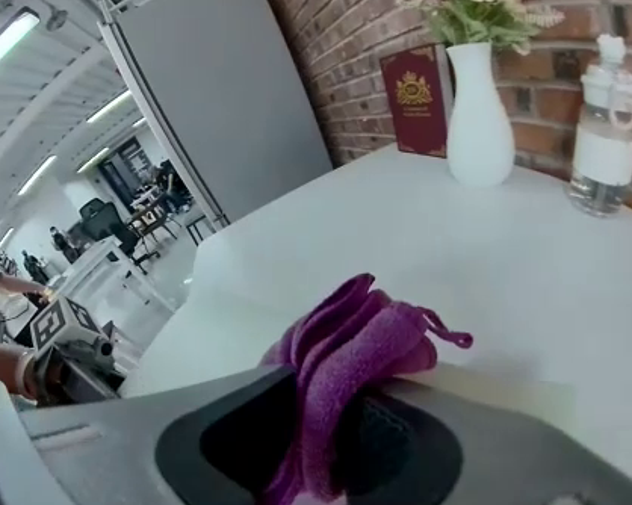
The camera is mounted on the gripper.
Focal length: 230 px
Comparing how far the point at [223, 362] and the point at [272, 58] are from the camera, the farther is the point at [272, 58].
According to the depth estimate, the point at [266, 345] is 23.6 cm from the camera.
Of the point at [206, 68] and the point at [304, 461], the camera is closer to the point at [304, 461].
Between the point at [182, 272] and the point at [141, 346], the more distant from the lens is the point at [182, 272].
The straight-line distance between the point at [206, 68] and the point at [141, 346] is 194.0 cm.
